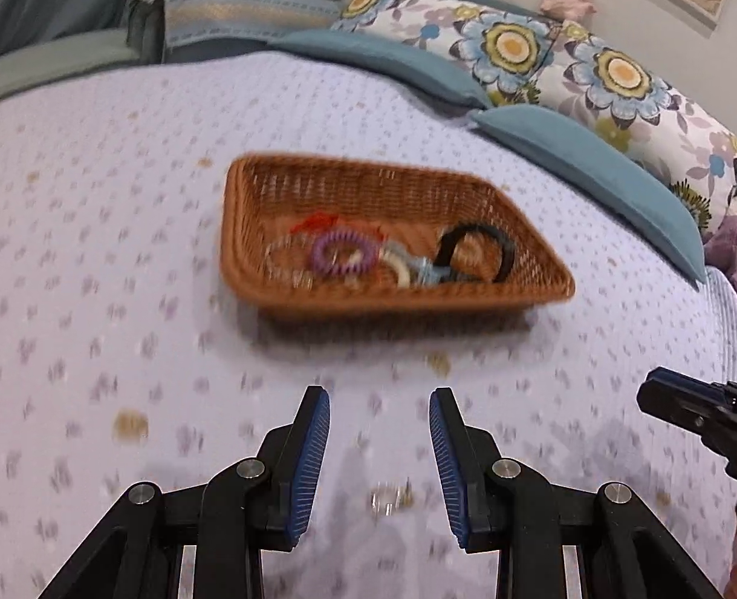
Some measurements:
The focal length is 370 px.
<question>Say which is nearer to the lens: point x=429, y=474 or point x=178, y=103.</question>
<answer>point x=429, y=474</answer>
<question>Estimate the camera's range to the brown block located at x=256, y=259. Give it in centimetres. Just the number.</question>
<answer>not found</answer>
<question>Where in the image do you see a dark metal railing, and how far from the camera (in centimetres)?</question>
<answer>no dark metal railing in this image</answer>
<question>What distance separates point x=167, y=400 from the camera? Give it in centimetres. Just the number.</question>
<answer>18.9</answer>
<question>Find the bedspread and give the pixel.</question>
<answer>x=88, y=250</answer>
